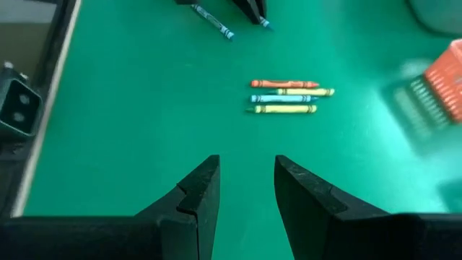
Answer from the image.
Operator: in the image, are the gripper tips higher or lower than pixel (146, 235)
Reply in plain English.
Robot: The gripper tips are higher in the image.
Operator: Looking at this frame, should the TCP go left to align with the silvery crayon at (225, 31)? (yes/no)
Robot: yes
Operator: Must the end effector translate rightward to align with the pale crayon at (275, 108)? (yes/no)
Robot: yes
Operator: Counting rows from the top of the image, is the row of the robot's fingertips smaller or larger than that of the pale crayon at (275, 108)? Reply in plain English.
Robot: The row number is larger for the robot's fingertips.
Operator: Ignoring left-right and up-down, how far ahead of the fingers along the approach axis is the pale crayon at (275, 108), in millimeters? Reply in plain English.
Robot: Depth-wise, along the approach, the pale crayon at (275, 108) lies in front of the fingers by 176 mm.
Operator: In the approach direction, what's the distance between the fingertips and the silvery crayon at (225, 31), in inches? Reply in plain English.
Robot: Along where the gripper points, the separation between its tips and the silvery crayon at (225, 31) is 9.7 in.
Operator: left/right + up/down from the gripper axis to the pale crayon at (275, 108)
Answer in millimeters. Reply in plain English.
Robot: Aligning the claw with the pale crayon at (275, 108) in the gripper frame takes 43 mm to the right and 21 mm down.
